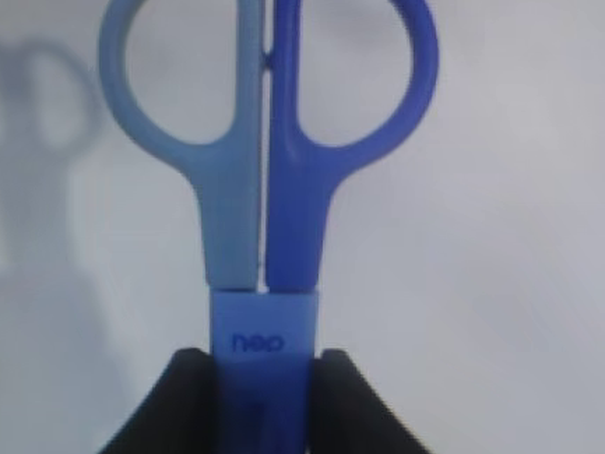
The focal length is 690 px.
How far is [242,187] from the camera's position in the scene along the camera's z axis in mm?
110

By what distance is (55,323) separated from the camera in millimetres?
196

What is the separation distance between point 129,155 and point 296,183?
0.11m

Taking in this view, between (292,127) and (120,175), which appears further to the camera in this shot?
(120,175)

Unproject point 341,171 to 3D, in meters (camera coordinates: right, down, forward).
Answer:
(0.006, -0.009, 0.111)

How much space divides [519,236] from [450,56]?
0.07 m

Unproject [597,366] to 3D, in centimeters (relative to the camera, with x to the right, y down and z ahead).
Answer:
(10.5, 5.0, 25.8)

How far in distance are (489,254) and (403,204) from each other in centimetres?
3.7

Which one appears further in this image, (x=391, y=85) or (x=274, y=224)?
(x=391, y=85)

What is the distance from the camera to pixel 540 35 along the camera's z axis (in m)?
0.26

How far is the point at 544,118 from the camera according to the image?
10.21 inches

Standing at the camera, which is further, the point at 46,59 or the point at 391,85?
the point at 391,85

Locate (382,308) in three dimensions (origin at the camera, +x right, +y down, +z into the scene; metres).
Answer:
(0.026, 0.027, 0.232)

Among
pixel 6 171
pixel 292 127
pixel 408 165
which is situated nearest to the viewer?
pixel 292 127

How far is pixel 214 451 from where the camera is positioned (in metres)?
0.12

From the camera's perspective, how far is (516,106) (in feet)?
0.84

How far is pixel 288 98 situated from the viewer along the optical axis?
109 mm

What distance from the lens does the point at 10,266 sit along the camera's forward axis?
19.3 cm

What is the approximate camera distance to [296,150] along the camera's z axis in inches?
4.31

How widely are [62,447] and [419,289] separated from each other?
124 millimetres

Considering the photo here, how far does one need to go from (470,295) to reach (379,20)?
0.10m

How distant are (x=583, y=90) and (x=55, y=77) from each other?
0.19 metres

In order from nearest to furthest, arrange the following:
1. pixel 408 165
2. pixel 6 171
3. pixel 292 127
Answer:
pixel 292 127 → pixel 6 171 → pixel 408 165
